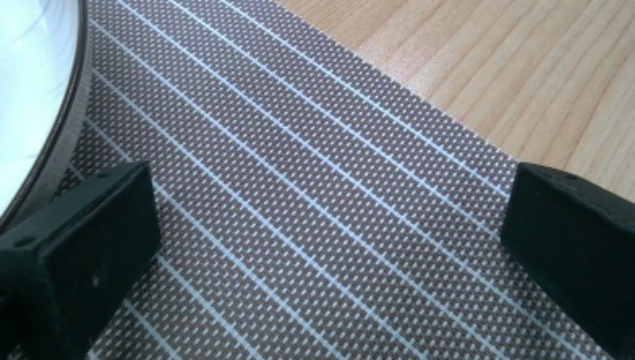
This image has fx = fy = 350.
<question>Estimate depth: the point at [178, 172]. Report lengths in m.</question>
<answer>0.100</answer>
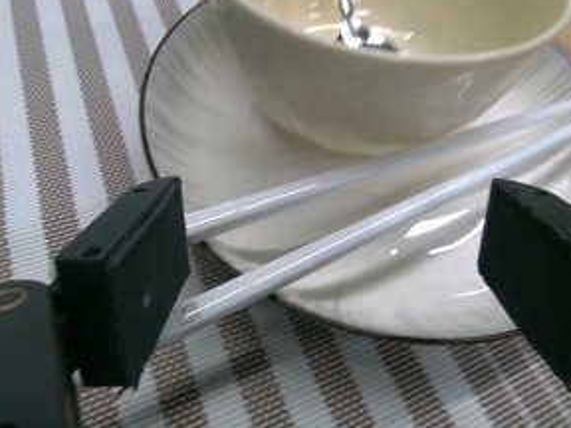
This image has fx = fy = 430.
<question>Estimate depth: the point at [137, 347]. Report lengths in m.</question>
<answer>0.077</answer>
